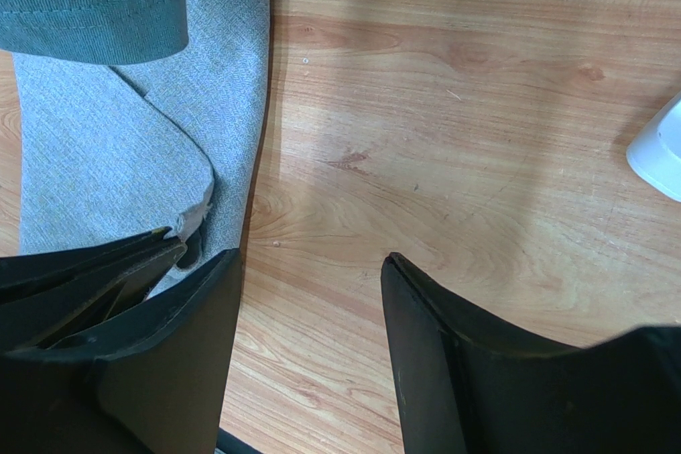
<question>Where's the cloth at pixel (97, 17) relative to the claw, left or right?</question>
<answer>Left.</answer>
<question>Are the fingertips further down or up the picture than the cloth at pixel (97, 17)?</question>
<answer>Down.</answer>
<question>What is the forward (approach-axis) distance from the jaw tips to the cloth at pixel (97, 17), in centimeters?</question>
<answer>4.5 centimeters.</answer>
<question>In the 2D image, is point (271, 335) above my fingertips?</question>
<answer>No.</answer>
